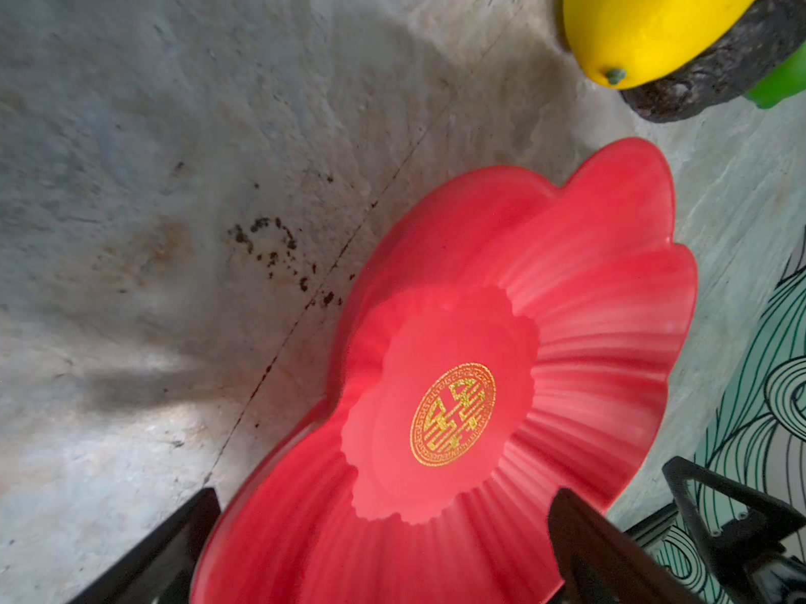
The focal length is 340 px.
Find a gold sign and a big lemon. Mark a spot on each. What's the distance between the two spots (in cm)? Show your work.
Gold sign: pixel (454, 410), depth ~ 18.6 cm
Big lemon: pixel (633, 37), depth ~ 11.6 cm
Difference across the image ~ 14.6 cm
Depth difference = 18.6 - 11.6 = 7.0 cm
Distance = sqrt(difference across the image**2 + depth difference**2) = sqrt(14.6**2 + 7.0**2) = 16.2 cm
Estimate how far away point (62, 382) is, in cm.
9.7
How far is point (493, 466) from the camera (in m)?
0.226
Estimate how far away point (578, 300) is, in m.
0.184
